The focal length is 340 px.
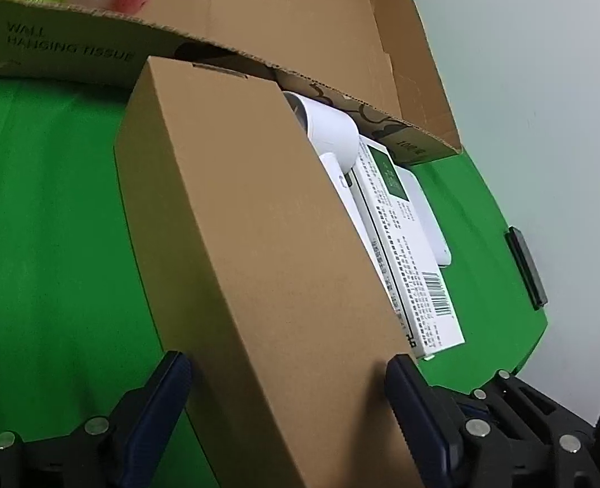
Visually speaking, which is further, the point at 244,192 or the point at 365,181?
the point at 365,181

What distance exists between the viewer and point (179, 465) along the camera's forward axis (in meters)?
0.11

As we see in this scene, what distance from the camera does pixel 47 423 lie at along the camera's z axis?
0.291ft

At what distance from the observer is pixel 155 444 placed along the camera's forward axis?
7.2 centimetres

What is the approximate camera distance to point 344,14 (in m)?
0.37

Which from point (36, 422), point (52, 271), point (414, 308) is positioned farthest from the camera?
point (414, 308)

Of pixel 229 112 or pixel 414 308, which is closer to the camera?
pixel 229 112

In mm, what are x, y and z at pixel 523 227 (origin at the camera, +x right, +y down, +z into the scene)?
(478, -41, 621)

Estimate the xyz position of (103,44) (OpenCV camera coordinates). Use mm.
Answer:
(-98, -103, 132)

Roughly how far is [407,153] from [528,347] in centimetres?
35.2

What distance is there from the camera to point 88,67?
146 mm

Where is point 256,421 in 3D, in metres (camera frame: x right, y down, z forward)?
(-0.013, 0.054, 0.093)

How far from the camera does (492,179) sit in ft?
2.22

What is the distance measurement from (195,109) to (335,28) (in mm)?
309

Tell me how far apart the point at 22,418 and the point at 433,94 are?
0.46m

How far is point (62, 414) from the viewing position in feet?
0.31

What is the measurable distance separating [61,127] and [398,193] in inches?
9.14

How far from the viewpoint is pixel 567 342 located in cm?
52.1

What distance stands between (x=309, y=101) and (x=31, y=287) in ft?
0.60

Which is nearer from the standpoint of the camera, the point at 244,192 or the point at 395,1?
the point at 244,192

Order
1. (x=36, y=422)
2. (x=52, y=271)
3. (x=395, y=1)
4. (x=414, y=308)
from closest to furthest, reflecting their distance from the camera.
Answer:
(x=36, y=422) → (x=52, y=271) → (x=414, y=308) → (x=395, y=1)

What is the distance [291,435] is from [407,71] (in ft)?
1.43

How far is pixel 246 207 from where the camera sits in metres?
0.12
